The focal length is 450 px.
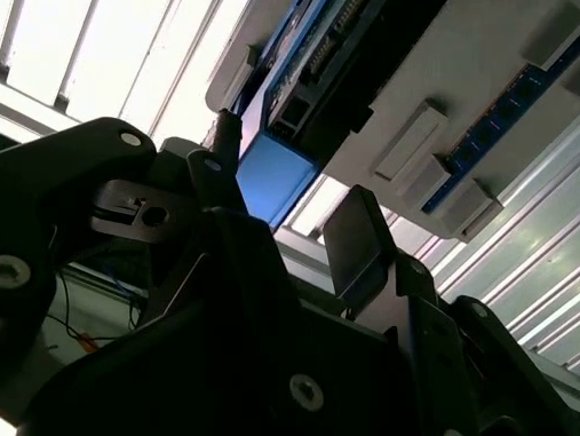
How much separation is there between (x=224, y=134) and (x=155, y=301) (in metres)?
0.054

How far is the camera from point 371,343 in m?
0.091

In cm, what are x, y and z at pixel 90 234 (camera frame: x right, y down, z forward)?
(-4.3, 0.4, 9.6)

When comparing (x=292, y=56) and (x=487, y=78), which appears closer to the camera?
(x=292, y=56)

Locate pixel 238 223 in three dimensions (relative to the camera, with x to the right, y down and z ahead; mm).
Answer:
(-10, 1, 89)

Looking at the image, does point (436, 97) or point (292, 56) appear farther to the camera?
point (436, 97)

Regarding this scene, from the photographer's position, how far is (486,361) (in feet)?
0.362

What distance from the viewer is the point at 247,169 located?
5.42 inches

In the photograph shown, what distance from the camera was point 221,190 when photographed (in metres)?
0.103

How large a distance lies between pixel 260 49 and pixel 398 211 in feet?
0.481

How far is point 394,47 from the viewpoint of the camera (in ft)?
0.400

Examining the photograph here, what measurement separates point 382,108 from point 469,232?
0.104 metres

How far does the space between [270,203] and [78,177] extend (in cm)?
6.9

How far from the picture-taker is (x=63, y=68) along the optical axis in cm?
26.9

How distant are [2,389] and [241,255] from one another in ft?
0.135

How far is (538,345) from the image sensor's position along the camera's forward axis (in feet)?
1.371

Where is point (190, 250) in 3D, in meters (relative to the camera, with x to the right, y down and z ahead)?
(-0.021, 0.007, 0.093)

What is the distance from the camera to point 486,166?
1.009 ft

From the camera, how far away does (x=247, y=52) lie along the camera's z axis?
257mm

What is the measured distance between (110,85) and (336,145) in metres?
0.200

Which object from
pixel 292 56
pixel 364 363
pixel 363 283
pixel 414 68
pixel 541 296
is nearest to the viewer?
pixel 364 363

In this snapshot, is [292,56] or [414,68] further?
[414,68]

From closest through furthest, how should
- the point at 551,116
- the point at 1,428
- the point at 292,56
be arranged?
the point at 1,428 → the point at 292,56 → the point at 551,116
